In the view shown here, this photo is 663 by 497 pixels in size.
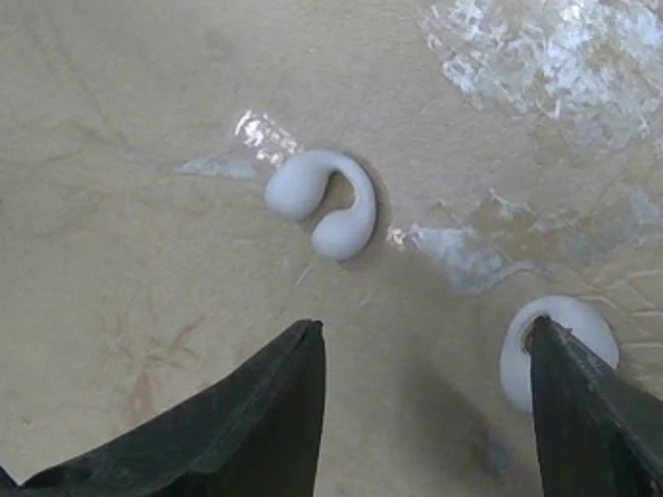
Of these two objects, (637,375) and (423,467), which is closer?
(637,375)

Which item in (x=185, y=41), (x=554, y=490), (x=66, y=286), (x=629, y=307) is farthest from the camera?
(x=66, y=286)

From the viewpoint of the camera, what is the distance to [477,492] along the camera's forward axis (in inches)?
7.01

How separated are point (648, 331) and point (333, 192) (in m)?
0.081

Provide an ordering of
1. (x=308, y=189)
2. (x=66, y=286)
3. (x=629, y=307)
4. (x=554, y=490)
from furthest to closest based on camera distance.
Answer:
(x=66, y=286) → (x=308, y=189) → (x=629, y=307) → (x=554, y=490)

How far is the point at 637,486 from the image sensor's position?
7.0 cm

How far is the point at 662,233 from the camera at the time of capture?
0.516 ft

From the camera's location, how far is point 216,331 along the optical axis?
207 mm

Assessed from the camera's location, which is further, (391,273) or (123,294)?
(123,294)

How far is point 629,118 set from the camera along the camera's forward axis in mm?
159

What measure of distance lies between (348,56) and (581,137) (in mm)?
61

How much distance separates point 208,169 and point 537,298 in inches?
3.65

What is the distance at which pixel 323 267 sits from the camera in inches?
7.58

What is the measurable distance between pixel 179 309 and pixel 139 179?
3.8cm

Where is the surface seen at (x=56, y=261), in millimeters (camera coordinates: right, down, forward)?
(-78, 4, 229)

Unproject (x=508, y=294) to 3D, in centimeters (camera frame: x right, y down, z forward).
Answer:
(4.1, 1.1, 17.2)

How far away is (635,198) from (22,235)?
0.173 m

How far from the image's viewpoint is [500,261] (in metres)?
0.173

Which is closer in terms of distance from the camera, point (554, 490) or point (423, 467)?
point (554, 490)

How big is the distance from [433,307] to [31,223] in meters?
0.124

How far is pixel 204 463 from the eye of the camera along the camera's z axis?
0.263ft

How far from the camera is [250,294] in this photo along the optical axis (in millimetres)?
202

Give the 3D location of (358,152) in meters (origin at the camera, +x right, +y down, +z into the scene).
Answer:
(0.007, -0.024, 0.187)
